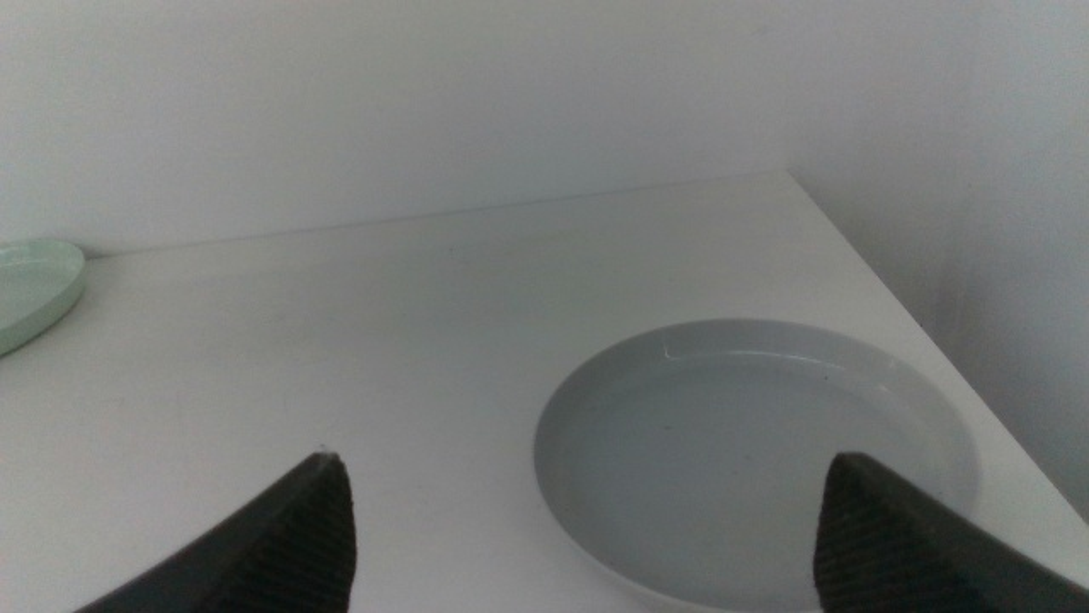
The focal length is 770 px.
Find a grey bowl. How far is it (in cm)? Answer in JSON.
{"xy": [758, 457], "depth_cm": 35.5}
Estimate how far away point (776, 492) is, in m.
0.335
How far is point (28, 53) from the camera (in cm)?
55.0
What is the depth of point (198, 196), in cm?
61.1
